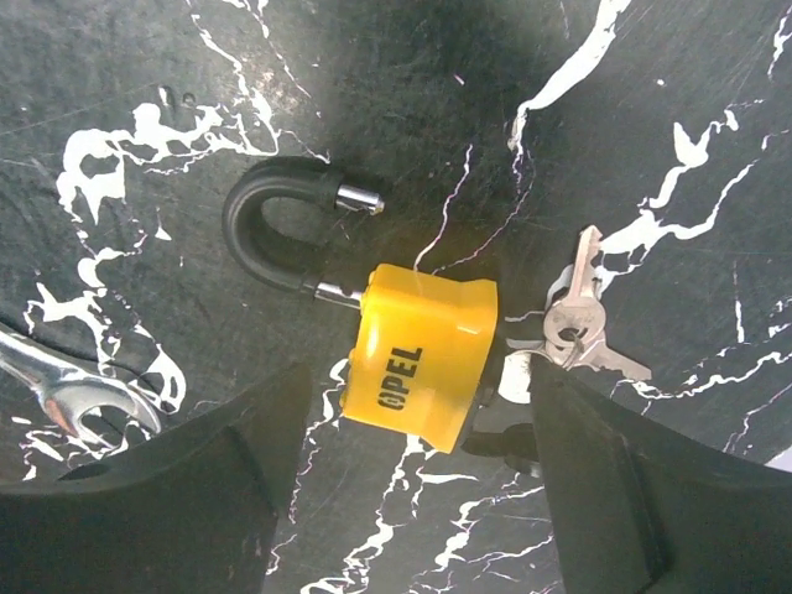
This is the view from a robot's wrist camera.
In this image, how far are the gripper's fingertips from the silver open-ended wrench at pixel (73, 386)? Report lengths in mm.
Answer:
115
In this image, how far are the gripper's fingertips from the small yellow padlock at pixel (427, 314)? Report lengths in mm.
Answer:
22
